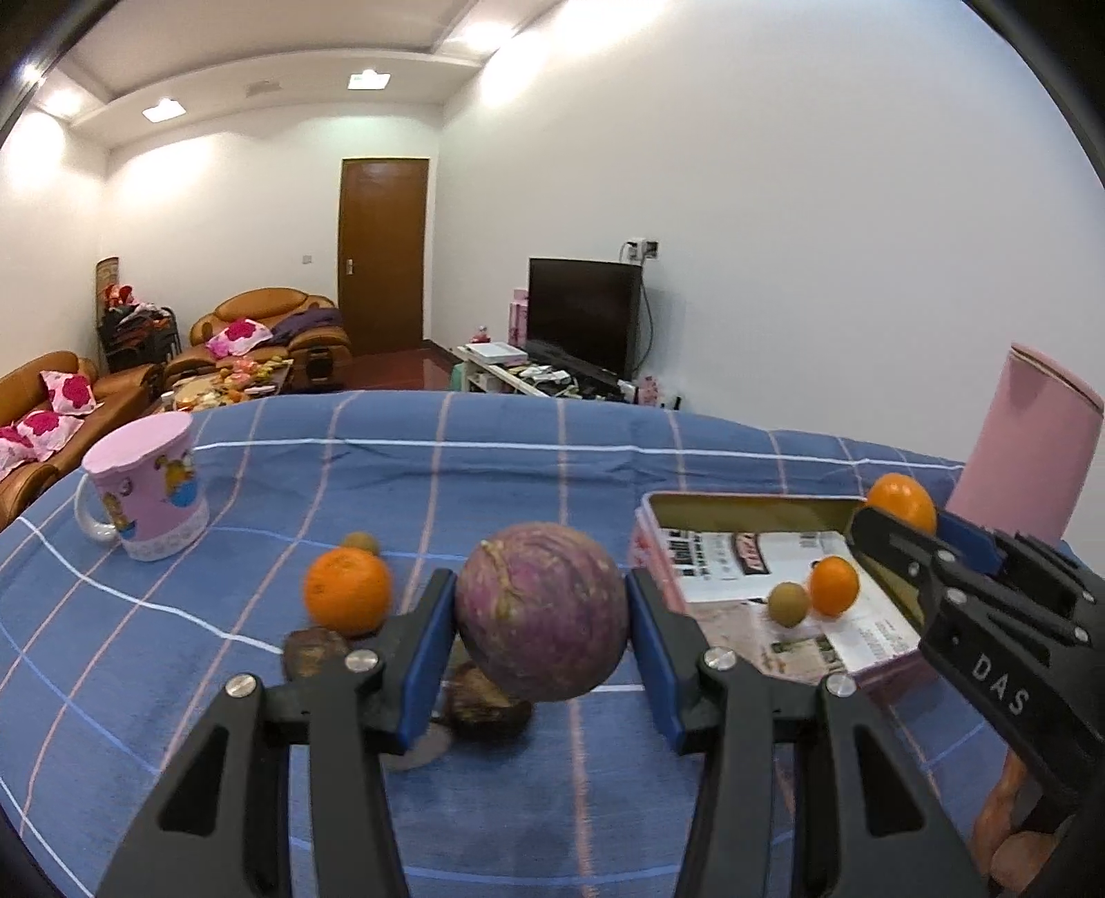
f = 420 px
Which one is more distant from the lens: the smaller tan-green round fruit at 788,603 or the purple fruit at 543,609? smaller tan-green round fruit
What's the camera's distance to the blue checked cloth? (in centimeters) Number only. 12.0
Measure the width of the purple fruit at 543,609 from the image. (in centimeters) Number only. 4.2
